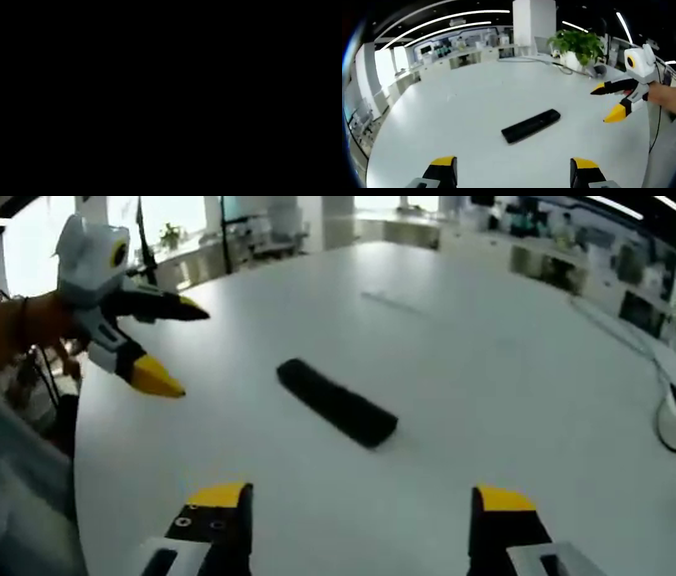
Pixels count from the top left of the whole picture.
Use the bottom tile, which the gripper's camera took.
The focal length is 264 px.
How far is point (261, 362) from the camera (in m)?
0.33
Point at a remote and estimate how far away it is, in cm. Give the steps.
Position in the image: (337, 403)
Edges: (324, 418), (342, 386)
Apparent size = √((342 - 324)² + (418 - 386)²) = 37 px
Physical size ≈ 3.8 cm
Depth = focal length × physical size / apparent size = 264 × 3.8 / 37 = 27.1 cm
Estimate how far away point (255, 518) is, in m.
0.16
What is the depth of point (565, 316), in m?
0.50
